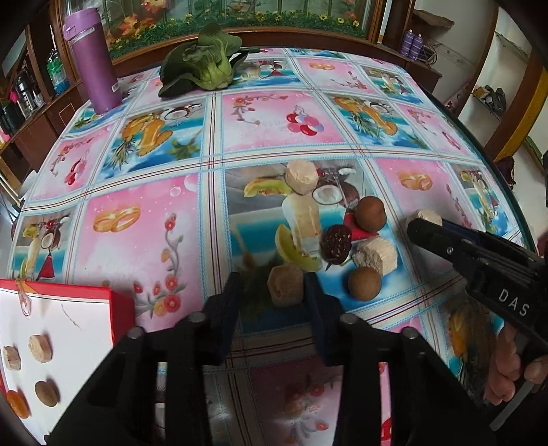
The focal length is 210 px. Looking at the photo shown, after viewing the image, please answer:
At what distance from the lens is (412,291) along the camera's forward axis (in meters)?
0.124

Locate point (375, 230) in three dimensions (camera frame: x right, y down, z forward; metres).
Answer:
(0.074, 0.003, 0.137)

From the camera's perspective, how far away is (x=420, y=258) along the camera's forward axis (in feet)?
0.451

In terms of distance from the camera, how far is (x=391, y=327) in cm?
11.2

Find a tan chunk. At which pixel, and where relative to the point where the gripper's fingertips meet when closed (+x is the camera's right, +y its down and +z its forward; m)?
(286,286), offset (0.009, -0.002, -0.018)

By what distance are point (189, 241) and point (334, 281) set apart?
10.0 cm

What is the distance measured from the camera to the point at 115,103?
0.247 m

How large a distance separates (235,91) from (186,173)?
0.165m

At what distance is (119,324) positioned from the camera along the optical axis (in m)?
0.086

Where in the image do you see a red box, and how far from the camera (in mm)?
(119,308), 92 mm

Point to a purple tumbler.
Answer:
(92,58)

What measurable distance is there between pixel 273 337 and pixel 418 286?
0.372 feet

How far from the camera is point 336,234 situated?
0.128m

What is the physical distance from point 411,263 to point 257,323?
0.122 m

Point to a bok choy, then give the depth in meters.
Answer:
[202,62], 0.198 meters

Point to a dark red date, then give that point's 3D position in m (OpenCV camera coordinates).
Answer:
[336,244], at (0.041, 0.011, 0.127)

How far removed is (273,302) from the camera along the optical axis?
0.116 metres

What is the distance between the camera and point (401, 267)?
0.134 metres

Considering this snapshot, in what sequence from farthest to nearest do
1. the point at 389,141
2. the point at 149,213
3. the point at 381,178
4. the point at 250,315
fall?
the point at 389,141, the point at 381,178, the point at 149,213, the point at 250,315

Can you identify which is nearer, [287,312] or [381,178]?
[287,312]

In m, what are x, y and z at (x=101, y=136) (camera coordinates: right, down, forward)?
(-0.240, -0.127, 0.204)

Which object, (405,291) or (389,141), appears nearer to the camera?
(405,291)
